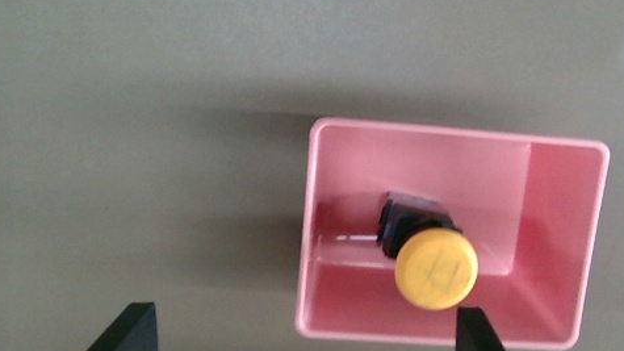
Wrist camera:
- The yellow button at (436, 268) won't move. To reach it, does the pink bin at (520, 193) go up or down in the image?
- down
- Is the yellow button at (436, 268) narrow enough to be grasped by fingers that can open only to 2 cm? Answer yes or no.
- no
